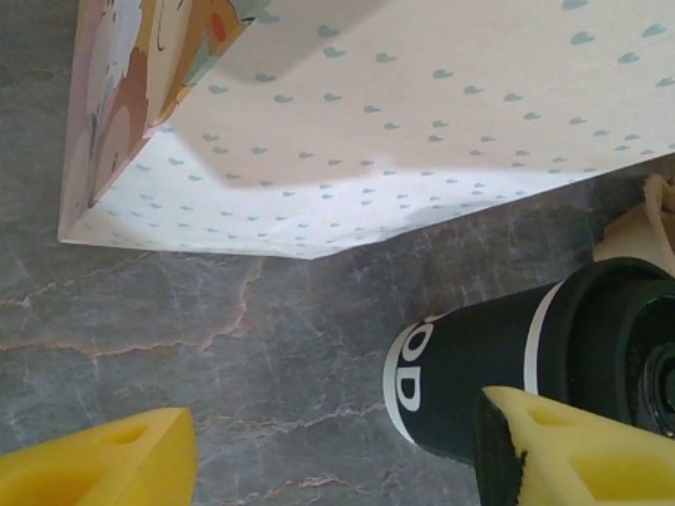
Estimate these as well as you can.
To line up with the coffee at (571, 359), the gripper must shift right.
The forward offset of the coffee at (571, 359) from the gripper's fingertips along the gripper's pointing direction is 73 mm.
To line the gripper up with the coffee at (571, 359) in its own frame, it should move 74 mm to the right and 50 mm down.
